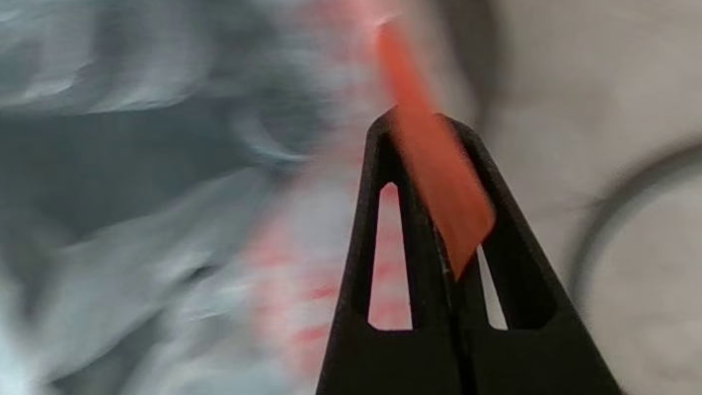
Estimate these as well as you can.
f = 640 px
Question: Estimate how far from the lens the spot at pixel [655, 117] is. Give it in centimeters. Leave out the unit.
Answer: 37.4

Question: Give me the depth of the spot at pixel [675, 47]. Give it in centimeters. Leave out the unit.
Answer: 35.2

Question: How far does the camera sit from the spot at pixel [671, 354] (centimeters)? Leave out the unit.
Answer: 43.5

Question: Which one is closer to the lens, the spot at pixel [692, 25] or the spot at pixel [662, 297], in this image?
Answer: spot at pixel [692, 25]

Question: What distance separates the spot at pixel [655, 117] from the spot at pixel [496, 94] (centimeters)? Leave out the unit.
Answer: 9.7

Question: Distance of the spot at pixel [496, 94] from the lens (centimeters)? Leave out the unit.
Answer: 40.4

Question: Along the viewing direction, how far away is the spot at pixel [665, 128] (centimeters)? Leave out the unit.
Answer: 37.5

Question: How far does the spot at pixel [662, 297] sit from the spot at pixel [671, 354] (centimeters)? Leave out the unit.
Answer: 4.5

